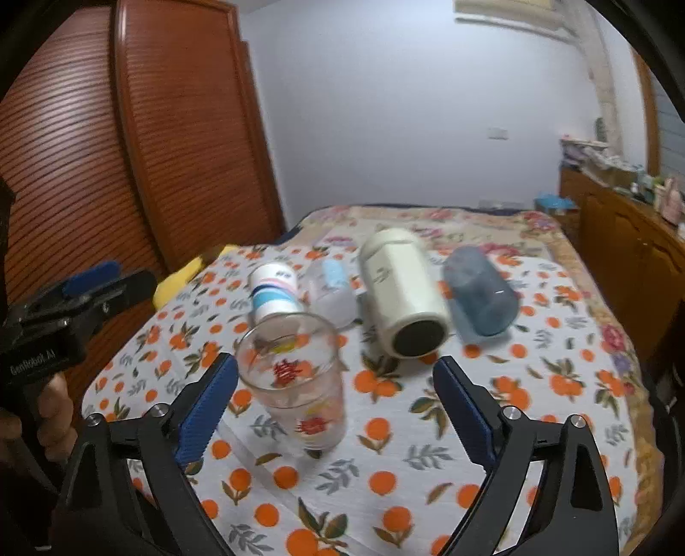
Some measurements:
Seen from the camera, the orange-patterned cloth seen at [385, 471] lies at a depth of one hundred sixty-two millimetres.
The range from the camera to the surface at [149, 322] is three hundred sixty-seven millimetres.
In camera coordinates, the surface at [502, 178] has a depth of one thousand six hundred seventy-four millimetres.
